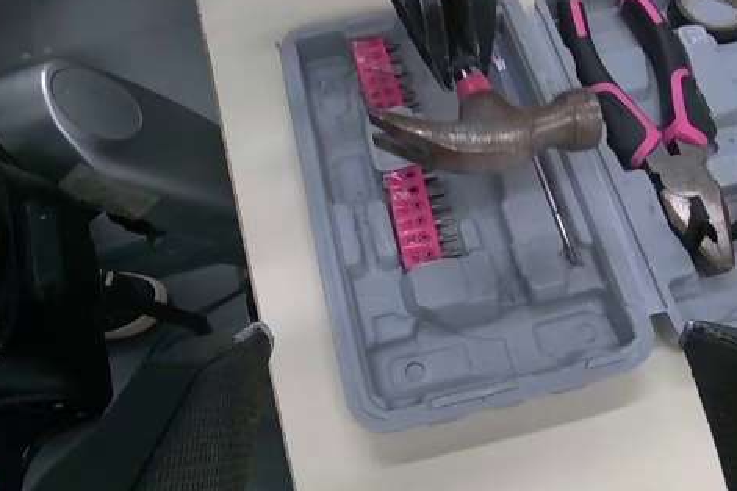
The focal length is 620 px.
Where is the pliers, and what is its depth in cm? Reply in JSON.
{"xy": [673, 155], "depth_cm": 27.3}
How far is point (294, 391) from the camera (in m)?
0.244
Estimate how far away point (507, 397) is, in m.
0.226
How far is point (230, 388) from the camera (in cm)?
8.5
